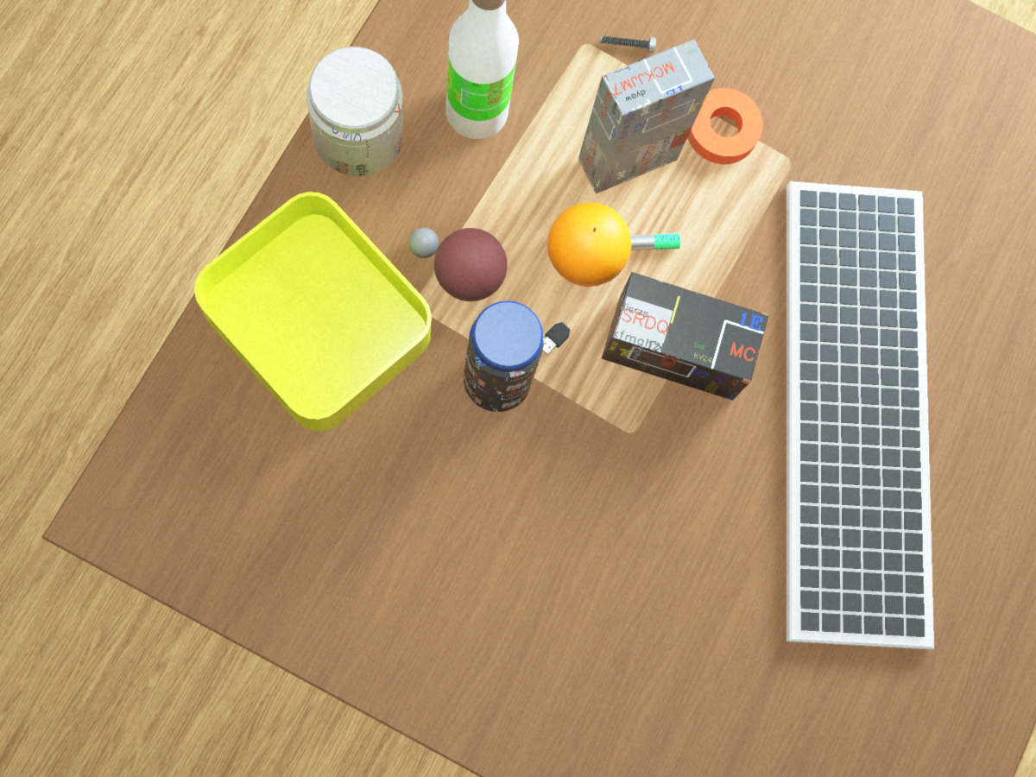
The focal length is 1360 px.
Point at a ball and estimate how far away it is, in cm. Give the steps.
Pixel: (470, 264)
Edges: (434, 264), (507, 264)
Span in pixels = 507 − 434 = 73 px
Actual span ≈ 6.5 cm
Depth = focal length × actual span ÷ span in pixels = 1360 × 6.5 ÷ 73 = 121.1 cm
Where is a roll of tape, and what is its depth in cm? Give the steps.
Pixel: (734, 110)
Edges: (712, 161), (744, 93)
Span in pixels = √((744 − 712)² + (161 − 93)²) = 75 px
Actual span ≈ 7.6 cm
Depth = focal length × actual span ÷ span in pixels = 1360 × 7.6 ÷ 75 = 137.8 cm
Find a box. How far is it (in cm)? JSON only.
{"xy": [644, 115], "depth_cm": 115.0}
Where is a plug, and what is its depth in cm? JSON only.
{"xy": [555, 337], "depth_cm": 124.6}
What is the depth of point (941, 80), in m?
1.350
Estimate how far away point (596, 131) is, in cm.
120.9
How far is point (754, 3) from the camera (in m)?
1.356
